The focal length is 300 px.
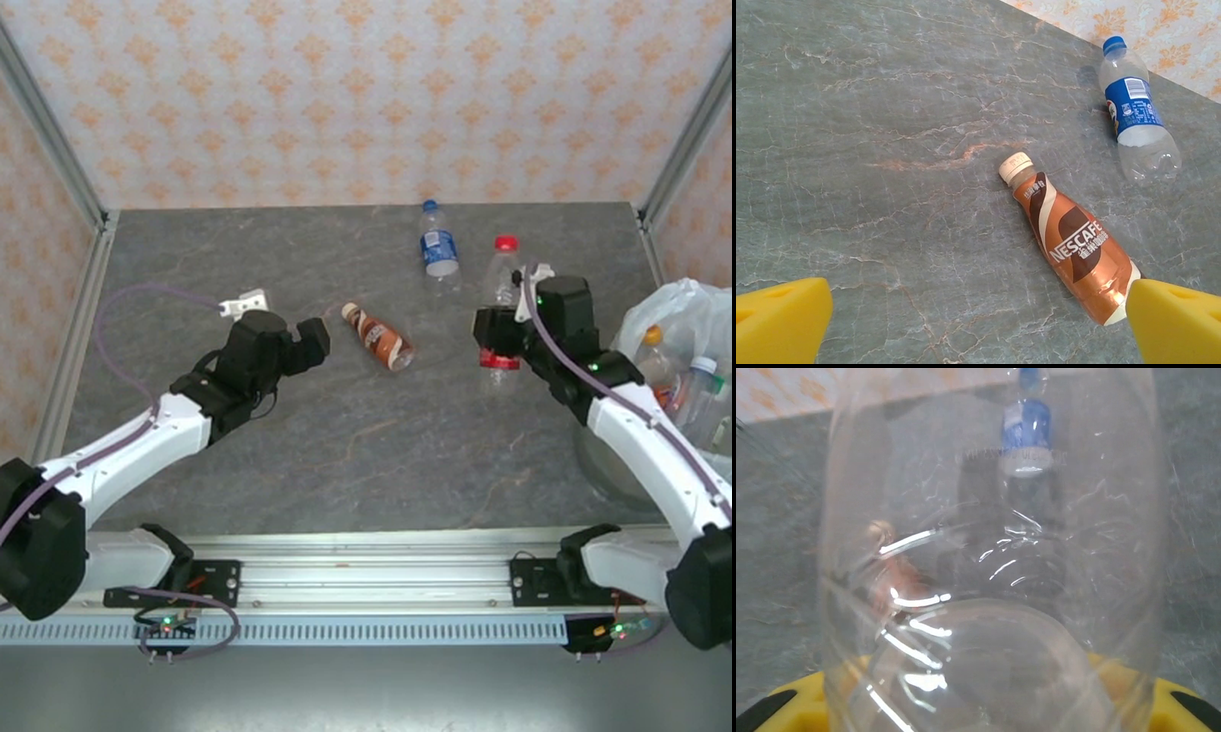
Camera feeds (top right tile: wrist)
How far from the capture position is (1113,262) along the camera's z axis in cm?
23.9

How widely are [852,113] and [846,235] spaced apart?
0.112 meters

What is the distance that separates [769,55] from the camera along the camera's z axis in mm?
258

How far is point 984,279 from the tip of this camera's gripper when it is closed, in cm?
16.7

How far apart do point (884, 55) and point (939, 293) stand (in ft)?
0.789

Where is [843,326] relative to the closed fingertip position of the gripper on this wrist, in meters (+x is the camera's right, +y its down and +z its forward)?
(-0.091, 0.063, 0.107)

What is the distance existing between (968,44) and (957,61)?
4.0cm

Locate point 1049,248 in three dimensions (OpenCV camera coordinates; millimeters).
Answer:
(65, 57, 256)

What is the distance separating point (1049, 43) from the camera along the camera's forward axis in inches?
17.34

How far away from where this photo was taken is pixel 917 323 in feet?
0.719

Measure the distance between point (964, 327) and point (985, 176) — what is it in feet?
0.450

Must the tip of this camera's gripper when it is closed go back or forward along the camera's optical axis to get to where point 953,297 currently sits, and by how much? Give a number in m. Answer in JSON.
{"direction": "forward", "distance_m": 0.144}

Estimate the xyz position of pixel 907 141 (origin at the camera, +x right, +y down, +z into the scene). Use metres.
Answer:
(-0.063, -0.038, 0.278)

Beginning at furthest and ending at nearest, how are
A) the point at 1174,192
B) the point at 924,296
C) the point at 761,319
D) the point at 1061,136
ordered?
the point at 1174,192 → the point at 1061,136 → the point at 924,296 → the point at 761,319

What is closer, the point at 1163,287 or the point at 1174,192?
the point at 1163,287

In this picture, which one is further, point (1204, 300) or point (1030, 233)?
point (1030, 233)

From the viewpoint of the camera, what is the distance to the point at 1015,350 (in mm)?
239

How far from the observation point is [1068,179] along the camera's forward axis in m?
0.340

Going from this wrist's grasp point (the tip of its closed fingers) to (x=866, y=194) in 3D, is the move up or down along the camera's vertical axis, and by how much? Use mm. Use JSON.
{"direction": "up", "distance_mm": 25}

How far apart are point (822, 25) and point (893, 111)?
11.5 centimetres

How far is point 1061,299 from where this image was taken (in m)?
0.275

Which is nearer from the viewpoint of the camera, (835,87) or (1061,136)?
(835,87)

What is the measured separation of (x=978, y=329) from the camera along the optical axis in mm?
235

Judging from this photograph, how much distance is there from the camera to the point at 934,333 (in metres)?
0.221

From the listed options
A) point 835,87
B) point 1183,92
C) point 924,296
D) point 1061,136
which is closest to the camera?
point 924,296

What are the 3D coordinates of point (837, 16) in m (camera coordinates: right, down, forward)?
(-0.142, -0.172, 0.305)

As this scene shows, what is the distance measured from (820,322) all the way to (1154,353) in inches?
3.80
